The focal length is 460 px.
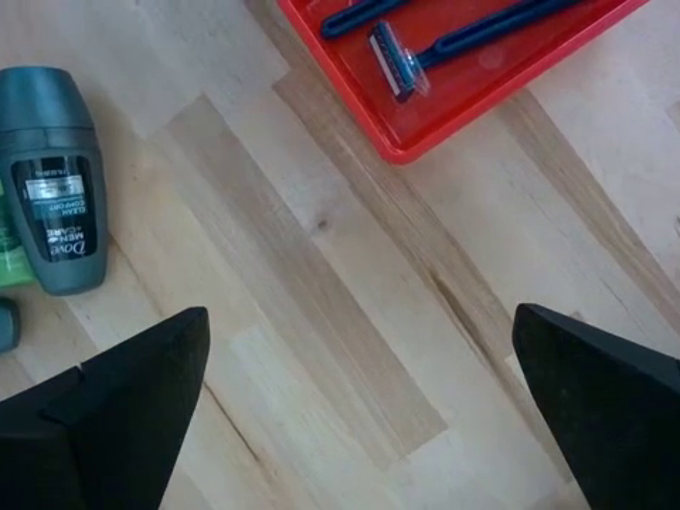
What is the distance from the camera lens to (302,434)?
0.802ft

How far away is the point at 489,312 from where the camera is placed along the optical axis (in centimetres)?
23.2

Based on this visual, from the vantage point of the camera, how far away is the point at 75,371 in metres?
0.07

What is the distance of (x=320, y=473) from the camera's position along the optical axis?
24.5 cm

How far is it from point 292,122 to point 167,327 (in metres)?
0.17

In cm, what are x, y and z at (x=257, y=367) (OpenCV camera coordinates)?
(-4.4, 6.0, 24.4)

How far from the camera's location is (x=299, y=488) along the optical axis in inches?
9.71

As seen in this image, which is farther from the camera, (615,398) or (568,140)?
(568,140)

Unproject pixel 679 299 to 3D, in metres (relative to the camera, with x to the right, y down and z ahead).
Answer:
(0.166, 0.022, 0.225)

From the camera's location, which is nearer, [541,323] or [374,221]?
[541,323]

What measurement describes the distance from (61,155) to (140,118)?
1.85 inches

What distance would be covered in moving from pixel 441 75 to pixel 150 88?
15.1 centimetres

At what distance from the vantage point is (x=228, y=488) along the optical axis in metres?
0.25

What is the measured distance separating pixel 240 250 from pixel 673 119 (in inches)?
8.74

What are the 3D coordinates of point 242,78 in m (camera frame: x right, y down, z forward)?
(-0.050, -0.091, 0.237)

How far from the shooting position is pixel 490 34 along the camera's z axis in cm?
21.9

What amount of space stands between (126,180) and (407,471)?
8.46 inches

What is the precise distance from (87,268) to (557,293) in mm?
237

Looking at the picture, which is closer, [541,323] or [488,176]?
[541,323]

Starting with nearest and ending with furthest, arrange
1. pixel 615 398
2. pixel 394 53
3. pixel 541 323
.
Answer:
pixel 615 398
pixel 541 323
pixel 394 53

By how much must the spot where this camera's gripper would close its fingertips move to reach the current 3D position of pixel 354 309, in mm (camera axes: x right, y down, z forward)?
(-1, 9, 129)

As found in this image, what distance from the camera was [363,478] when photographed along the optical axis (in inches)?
9.59

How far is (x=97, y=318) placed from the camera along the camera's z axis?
0.25 meters

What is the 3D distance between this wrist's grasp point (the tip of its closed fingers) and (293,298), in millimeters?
135

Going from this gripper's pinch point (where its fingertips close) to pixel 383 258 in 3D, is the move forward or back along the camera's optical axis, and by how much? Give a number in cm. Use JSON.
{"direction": "forward", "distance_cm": 12.6}

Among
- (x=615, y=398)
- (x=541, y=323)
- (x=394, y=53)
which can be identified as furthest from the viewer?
(x=394, y=53)

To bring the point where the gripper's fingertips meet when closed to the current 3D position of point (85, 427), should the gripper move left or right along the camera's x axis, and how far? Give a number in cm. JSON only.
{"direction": "left", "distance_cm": 4.2}
